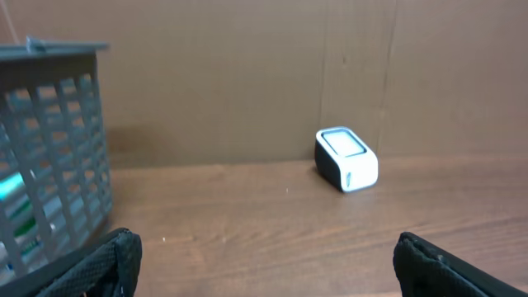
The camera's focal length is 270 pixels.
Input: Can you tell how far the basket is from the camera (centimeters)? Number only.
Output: 27.2
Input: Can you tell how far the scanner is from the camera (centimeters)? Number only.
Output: 50.8
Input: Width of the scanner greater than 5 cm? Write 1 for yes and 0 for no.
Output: 1
